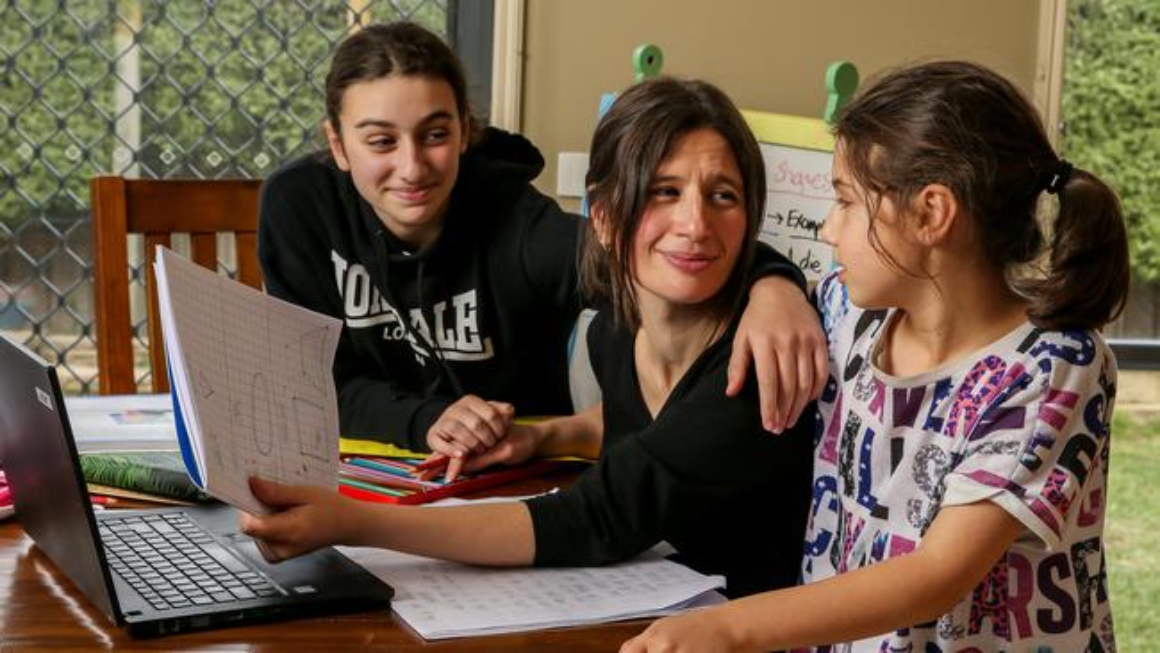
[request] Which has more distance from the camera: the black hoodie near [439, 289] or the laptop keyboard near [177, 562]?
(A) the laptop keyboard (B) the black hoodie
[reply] (B) the black hoodie
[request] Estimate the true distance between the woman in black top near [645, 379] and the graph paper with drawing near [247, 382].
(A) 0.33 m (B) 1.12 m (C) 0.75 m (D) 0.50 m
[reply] (D) 0.50 m
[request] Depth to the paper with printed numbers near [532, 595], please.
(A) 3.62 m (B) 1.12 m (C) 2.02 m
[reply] (C) 2.02 m
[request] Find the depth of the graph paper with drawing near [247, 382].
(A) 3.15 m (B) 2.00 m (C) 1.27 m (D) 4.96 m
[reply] (B) 2.00 m
